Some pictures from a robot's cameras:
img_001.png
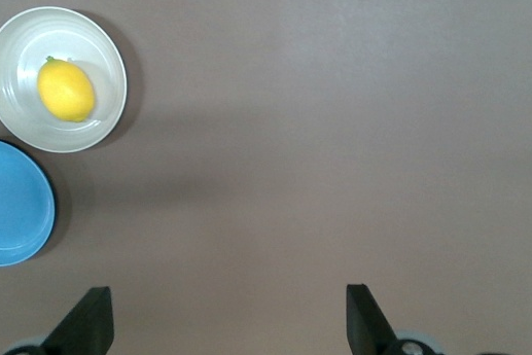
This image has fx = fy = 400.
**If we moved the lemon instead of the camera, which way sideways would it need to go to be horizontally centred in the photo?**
right

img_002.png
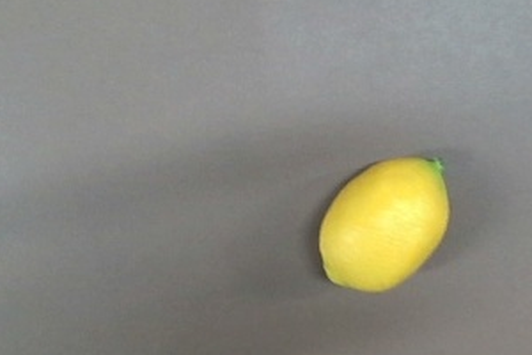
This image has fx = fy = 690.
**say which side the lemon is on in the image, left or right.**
right

